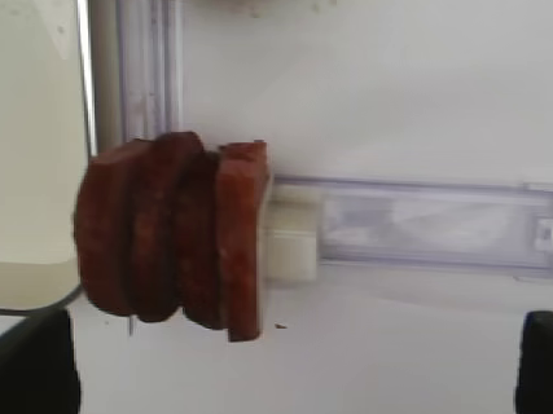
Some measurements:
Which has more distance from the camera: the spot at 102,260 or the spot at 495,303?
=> spot at 495,303
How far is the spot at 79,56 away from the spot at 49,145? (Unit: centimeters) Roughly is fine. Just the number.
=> 4
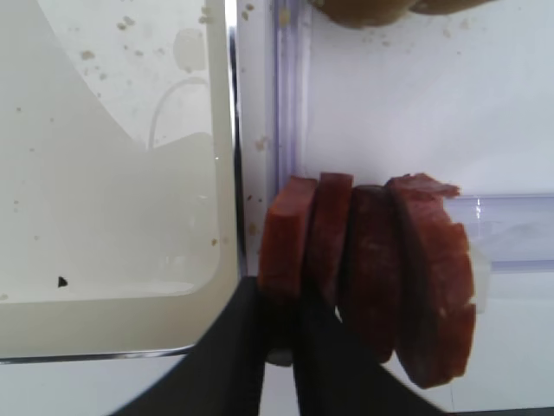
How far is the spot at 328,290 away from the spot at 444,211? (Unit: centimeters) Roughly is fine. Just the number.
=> 4
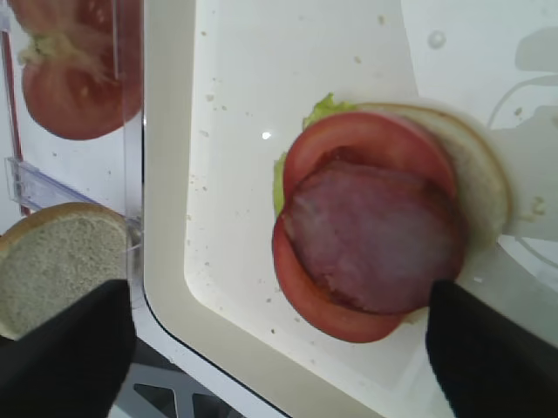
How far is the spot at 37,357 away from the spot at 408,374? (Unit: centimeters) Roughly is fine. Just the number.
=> 16
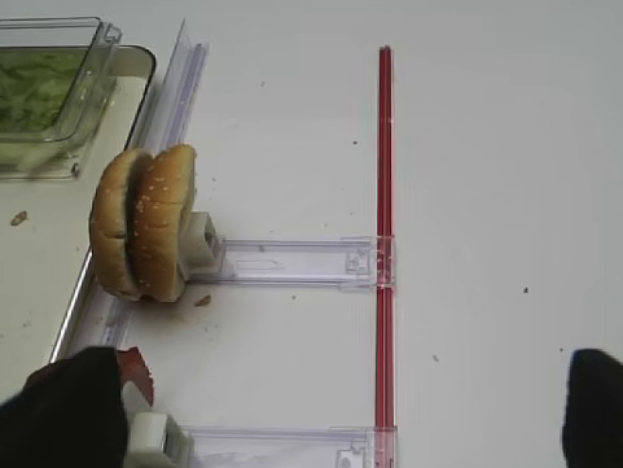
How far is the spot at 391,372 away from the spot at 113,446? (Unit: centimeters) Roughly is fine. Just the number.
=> 27
